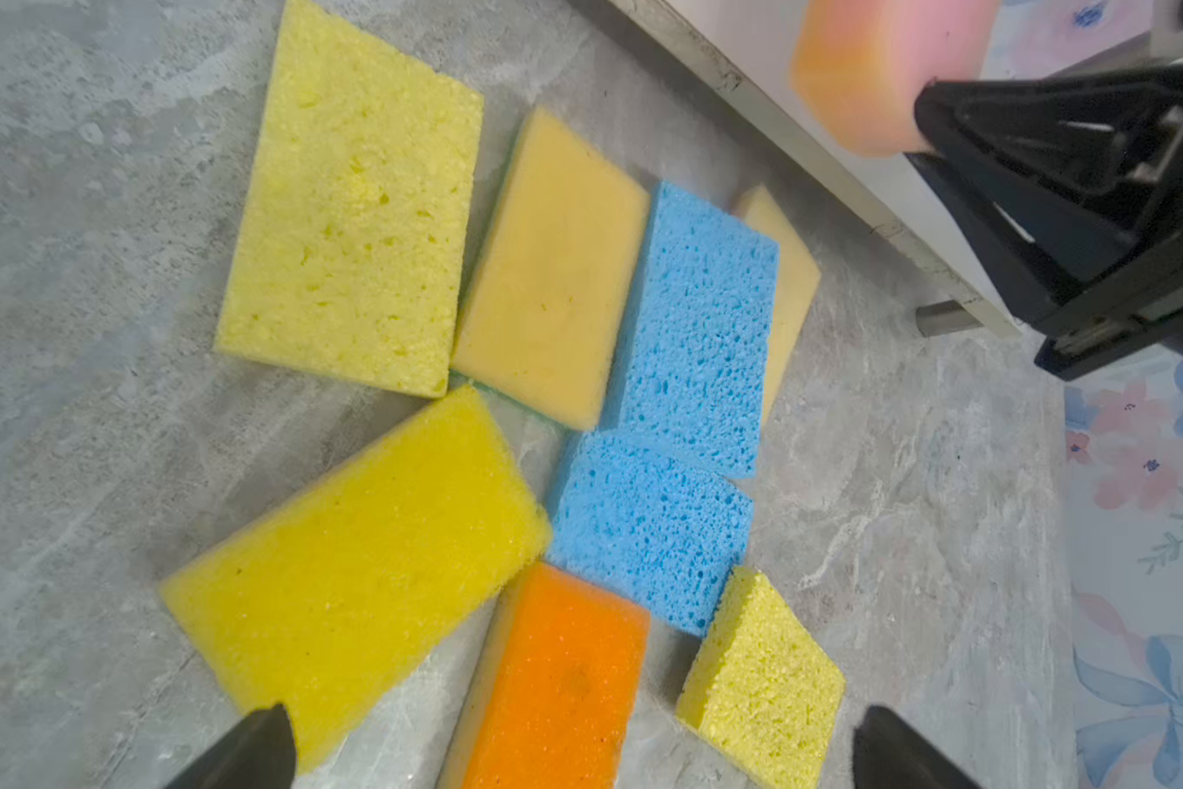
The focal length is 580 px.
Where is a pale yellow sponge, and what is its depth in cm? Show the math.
Pixel: (564, 242)
Endpoints: (519, 401), (595, 150)
Size in the image = sqrt((595 - 519)^2 + (401 - 150)^2) = 262 px
True size ≈ 11.6 cm
Distance = focal length * true size / size in the image = 580 * 11.6 / 262 = 25.7 cm
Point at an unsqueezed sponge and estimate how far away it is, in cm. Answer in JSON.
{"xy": [651, 522], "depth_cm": 27.7}
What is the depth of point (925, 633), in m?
0.44
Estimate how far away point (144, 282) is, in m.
0.18
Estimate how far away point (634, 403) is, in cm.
25.6
